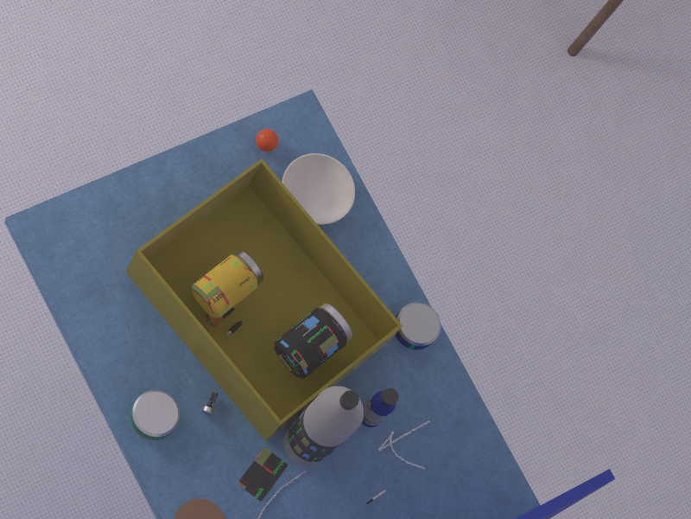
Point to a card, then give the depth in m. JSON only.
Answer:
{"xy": [263, 474], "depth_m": 3.726}

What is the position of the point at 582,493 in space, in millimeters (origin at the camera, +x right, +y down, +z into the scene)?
(403, 397, 3532)

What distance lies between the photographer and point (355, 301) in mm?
3837

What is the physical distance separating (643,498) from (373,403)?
4.370ft

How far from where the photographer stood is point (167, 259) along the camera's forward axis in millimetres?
3809

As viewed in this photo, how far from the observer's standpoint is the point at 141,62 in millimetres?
4878

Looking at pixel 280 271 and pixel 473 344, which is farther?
pixel 473 344

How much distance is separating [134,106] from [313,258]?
112.2cm

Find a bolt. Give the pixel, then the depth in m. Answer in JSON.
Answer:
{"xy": [210, 405], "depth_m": 3.726}

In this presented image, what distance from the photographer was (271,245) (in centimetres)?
387.0

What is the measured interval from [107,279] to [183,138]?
111.9 cm

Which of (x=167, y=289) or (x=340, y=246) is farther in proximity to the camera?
(x=340, y=246)

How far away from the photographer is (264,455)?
12.265 ft

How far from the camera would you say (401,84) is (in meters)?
5.032

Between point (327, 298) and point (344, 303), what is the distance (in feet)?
0.105

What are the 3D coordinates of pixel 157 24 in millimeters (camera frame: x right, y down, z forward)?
(-445, -555, 4920)

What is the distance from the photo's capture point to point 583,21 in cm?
522.0

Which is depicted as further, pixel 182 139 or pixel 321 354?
pixel 182 139

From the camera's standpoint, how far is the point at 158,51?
4.898m
